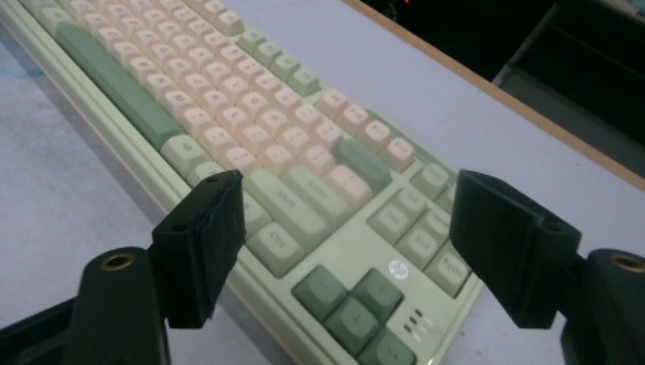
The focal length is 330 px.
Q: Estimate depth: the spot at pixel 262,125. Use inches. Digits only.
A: 8.0
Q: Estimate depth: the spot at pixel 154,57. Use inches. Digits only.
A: 8.5
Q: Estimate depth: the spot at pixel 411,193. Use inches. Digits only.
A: 7.4
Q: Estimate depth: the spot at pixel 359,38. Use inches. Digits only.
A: 15.7
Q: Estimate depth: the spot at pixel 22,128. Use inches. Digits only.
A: 7.2
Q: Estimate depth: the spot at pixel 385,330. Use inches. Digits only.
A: 5.5
